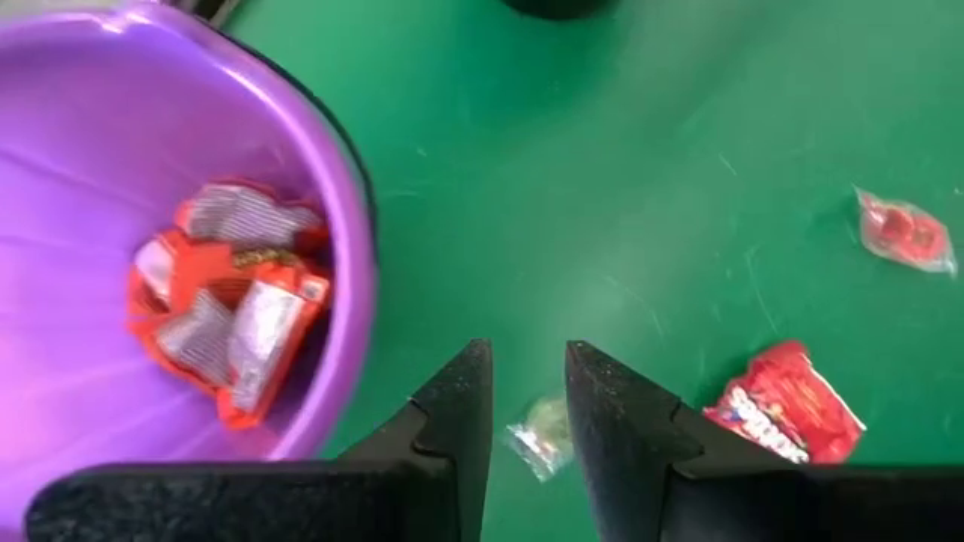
Q: If you push the red-wrapped candy at (780, 407) sideways from its right side, as seen from the camera, does it move away from the gripper or toward the gripper?
A: Toward the gripper.
Q: To push the red-wrapped candy at (780, 407) out of the shot without it ever being centred, should the camera turn right or left?
A: Left.
